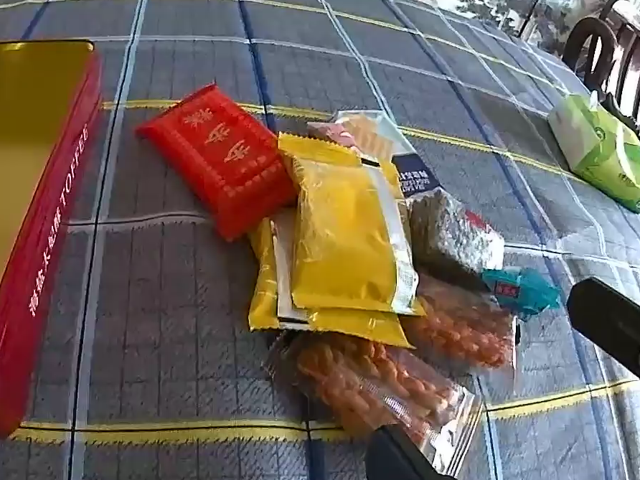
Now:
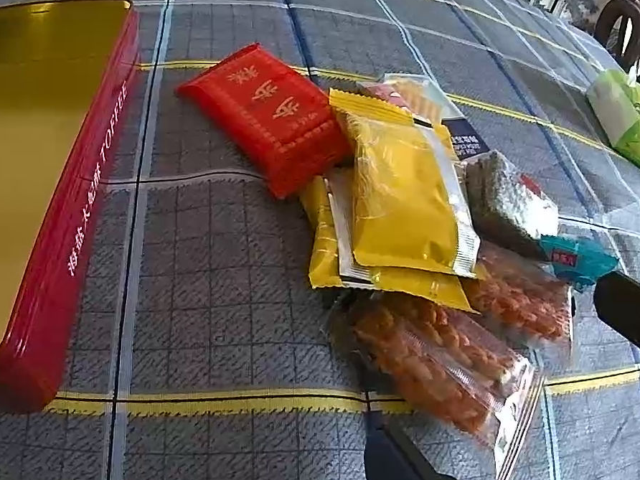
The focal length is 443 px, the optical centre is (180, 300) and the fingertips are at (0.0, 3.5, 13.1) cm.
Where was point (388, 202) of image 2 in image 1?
[327, 244]
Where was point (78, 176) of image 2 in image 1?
[38, 224]
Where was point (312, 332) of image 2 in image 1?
[254, 367]
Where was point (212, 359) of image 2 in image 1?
[161, 393]
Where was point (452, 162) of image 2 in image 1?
[396, 201]
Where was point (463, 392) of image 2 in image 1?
[397, 422]
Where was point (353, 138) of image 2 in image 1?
[297, 183]
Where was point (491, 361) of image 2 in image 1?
[429, 392]
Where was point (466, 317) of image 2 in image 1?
[404, 351]
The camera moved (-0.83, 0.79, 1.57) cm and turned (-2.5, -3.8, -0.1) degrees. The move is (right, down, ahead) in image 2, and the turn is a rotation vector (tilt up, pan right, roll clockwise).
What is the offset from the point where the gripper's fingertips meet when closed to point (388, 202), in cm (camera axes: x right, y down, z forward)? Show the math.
In image 1: (327, 244)
Lens distortion: too large to triangulate
Depth: about 16.0 cm
Right of the camera: about 8.3 cm
Down from the camera: about -4.0 cm
Offset = (right, down, depth) - fingertips = (8.3, -4.0, 16.0) - (0.0, 3.5, 13.1) = (8.3, -7.5, 2.9) cm
Is that point where the fingertips would close? no
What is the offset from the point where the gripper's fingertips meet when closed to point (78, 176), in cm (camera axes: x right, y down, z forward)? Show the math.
In image 1: (38, 224)
Lens distortion: small
With the camera's turn undone = (38, 224) rotated by (2.5, 3.8, 0.1) degrees = (69, 205)
Shift in y = 205 - 176 = 29 px
Pixels from centre = 205 - 300 = -95 px
Depth = (focal length * move down - pixels from centre * move ahead) / shift = (443 * 0.79 - (-95) * 1.57) / 29 = (349.97 - (-149.15)) / 29 = 499.12 / 29 = 17.2 cm
Right of the camera: about -4.1 cm
Down from the camera: about -5.1 cm
Offset = (right, down, depth) - fingertips = (-4.1, -5.1, 17.2) - (0.0, 3.5, 13.1) = (-4.1, -8.6, 4.1) cm
Is that point where the fingertips would close? no
